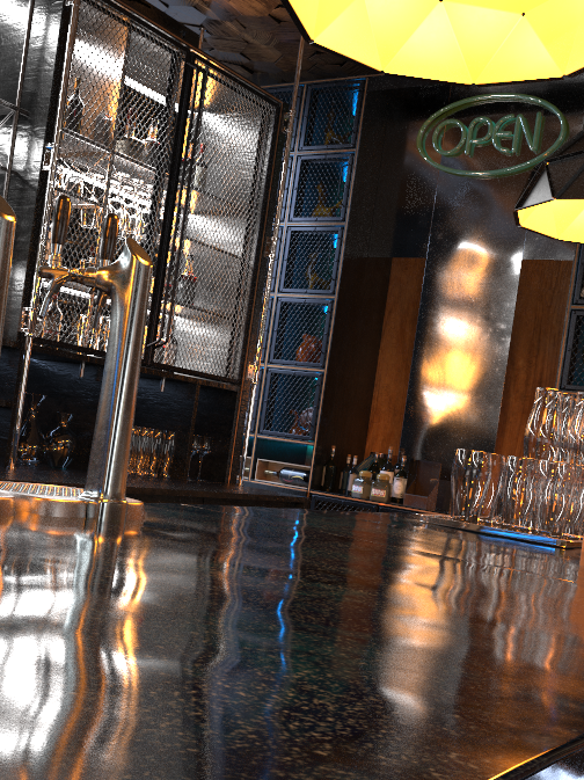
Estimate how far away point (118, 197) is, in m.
4.705
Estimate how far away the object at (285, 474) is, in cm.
620.1
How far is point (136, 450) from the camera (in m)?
4.970
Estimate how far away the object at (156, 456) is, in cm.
499.4
